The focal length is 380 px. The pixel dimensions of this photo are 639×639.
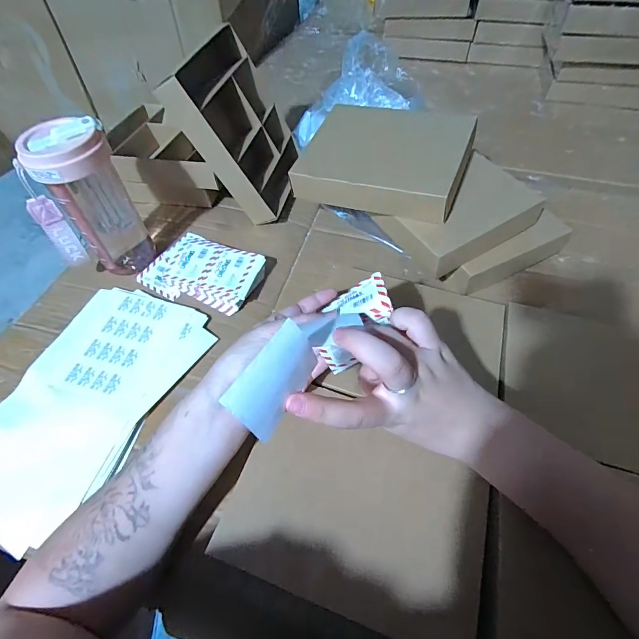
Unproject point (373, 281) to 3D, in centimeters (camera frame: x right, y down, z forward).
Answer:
(4.8, -3.3, 33.7)

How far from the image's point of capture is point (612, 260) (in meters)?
0.52

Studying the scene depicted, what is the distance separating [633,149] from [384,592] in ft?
2.73

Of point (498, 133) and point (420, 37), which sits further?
point (420, 37)

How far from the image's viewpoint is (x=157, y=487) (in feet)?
0.95

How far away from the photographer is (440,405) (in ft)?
0.90

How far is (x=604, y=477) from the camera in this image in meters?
0.27

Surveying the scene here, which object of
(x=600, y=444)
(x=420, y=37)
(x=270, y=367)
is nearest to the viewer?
(x=270, y=367)

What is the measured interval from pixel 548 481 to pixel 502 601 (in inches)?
3.62

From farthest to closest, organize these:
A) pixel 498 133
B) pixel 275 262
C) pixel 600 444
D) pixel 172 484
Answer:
pixel 498 133, pixel 275 262, pixel 600 444, pixel 172 484

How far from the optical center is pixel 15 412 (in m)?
0.39

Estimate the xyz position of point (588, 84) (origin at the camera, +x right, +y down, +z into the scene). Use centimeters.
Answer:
(52.6, -45.9, 73.8)

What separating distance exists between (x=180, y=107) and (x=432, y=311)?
0.38m

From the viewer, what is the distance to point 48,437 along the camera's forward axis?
1.218ft

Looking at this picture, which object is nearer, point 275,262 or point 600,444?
point 600,444

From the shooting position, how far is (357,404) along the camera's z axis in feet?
0.81

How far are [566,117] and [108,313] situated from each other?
2.908 feet

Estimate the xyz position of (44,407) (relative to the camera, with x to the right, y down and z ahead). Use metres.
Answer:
(-0.282, 0.090, 0.388)

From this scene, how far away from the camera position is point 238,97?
51.3 cm

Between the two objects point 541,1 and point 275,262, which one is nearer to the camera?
point 275,262

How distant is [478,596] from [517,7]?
40.82 inches

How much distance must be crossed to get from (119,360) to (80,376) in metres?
0.04

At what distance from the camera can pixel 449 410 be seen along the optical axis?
276 millimetres
